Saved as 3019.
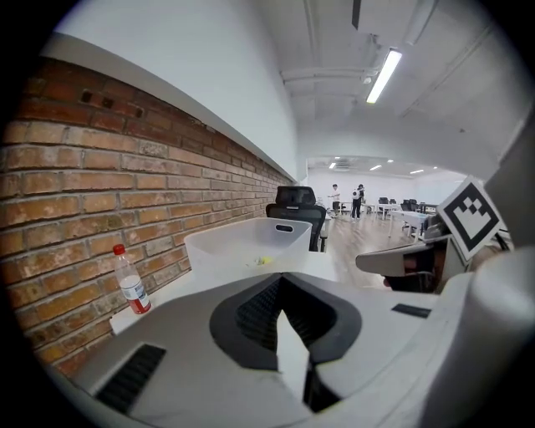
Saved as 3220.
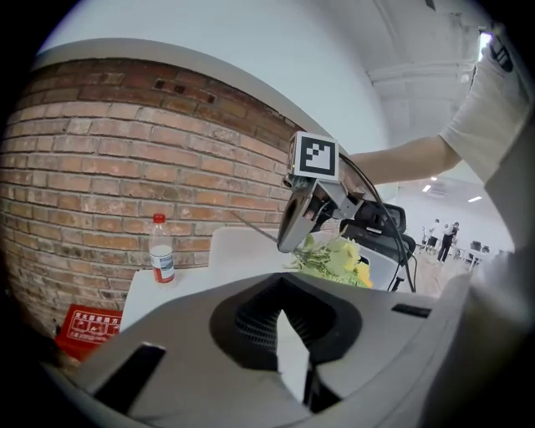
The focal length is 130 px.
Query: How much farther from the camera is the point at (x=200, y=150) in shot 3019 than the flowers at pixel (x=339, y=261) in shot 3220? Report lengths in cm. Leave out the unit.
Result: 31.1
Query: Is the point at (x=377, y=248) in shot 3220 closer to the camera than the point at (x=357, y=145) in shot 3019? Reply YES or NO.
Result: YES
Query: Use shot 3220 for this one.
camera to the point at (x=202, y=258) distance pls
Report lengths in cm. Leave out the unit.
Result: 42.8
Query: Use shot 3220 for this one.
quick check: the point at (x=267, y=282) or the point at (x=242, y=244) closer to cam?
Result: point at (x=267, y=282)
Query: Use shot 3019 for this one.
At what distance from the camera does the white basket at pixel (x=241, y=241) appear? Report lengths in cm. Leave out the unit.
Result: 47.6
